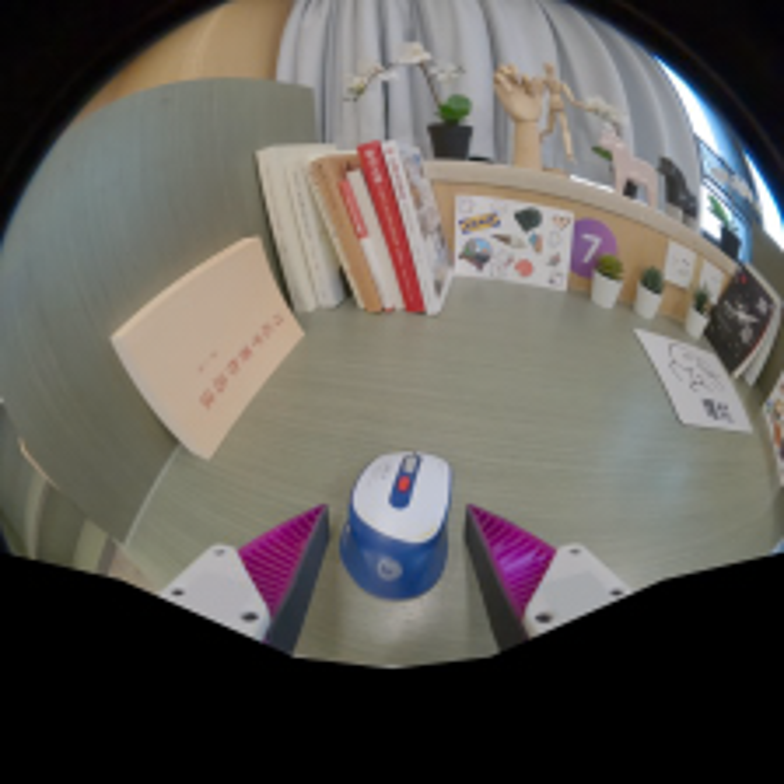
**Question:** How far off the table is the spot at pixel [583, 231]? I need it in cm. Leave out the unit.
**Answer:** 11.6

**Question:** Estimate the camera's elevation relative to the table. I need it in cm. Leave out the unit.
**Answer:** 21.1

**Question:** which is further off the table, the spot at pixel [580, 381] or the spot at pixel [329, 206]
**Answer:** spot at pixel [329, 206]

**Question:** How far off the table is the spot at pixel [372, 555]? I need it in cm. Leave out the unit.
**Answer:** 3.4

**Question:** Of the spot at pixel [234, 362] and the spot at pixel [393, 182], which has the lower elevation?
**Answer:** spot at pixel [234, 362]

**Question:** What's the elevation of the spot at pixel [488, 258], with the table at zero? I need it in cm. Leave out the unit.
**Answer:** 3.8

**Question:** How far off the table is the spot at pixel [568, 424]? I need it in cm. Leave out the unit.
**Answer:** 0.0

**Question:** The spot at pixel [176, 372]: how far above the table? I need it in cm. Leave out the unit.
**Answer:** 8.0

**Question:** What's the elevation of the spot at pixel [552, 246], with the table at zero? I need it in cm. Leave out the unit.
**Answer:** 7.7

